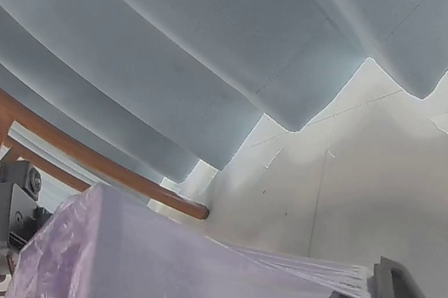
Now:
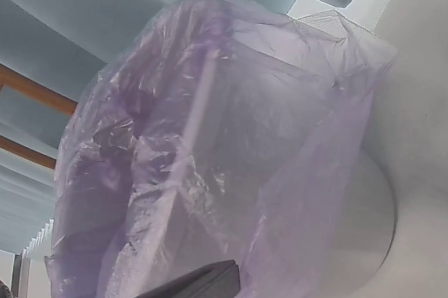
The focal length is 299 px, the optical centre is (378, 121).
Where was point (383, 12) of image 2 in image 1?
out of view
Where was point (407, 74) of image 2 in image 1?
out of view
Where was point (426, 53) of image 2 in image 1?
out of view
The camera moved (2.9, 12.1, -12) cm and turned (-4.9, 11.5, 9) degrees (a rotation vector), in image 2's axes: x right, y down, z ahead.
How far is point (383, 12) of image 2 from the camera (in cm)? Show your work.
Same point in image 1: out of view, so can't triangulate
Depth by eye ≈ 46.4 cm
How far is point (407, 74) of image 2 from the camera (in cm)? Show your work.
Same point in image 1: out of view, so can't triangulate
Depth by eye ≈ 38.8 cm
